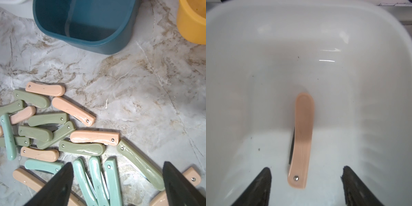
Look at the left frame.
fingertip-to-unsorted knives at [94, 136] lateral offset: 0.05 m left
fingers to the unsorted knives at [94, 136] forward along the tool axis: 0.10 m
